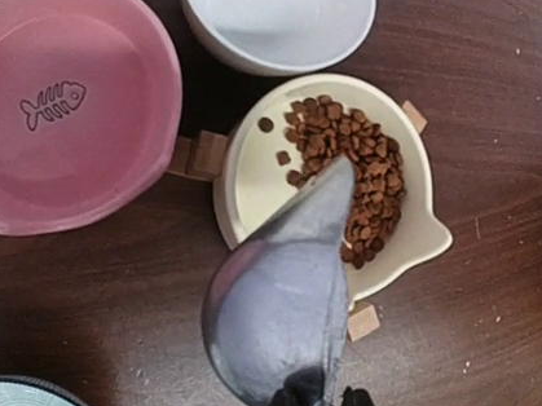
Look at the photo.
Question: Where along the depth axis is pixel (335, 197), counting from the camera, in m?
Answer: 0.124 m

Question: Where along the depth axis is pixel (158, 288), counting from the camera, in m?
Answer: 0.248 m

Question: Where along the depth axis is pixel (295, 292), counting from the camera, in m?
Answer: 0.097 m

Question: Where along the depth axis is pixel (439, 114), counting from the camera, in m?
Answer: 0.329 m

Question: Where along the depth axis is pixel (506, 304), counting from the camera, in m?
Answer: 0.347 m

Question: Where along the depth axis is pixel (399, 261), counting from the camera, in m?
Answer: 0.245 m

